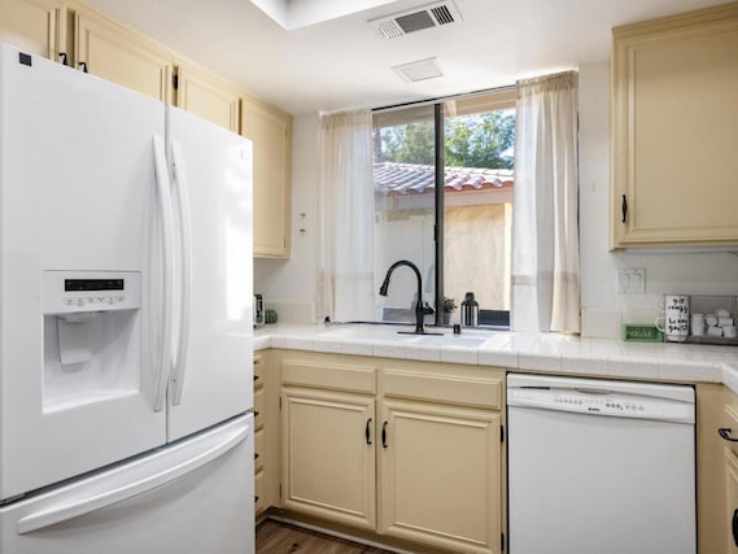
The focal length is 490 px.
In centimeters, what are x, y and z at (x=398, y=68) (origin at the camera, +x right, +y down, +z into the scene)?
(14, -101, 238)

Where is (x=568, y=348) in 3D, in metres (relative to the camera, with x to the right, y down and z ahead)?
(0.80, 0.28, 1.99)

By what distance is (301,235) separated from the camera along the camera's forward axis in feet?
10.1

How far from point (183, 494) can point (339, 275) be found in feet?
5.65

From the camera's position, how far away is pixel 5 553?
1.01 meters

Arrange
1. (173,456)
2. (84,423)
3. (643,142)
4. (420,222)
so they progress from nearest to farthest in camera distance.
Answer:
(84,423) → (173,456) → (643,142) → (420,222)

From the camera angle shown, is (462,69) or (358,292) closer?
(462,69)

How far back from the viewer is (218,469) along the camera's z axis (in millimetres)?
1535

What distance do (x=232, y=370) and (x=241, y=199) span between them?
57cm

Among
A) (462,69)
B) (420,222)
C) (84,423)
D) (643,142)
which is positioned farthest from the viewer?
(420,222)

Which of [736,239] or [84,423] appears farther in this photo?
[736,239]

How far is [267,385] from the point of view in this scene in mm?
2318

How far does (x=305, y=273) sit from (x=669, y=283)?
1.93m

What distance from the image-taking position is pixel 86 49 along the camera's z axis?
1737 millimetres

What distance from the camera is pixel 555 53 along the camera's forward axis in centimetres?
227

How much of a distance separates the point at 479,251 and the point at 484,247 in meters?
0.04

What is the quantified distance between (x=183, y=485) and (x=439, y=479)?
1.06 metres

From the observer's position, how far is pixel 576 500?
5.88ft

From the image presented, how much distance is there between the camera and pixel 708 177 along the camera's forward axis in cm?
190

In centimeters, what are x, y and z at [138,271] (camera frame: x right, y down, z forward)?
(-61, -1, 126)

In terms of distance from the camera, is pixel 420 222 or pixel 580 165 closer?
pixel 580 165

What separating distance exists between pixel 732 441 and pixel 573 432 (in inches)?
17.9

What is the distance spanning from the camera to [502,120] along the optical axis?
2.72 metres
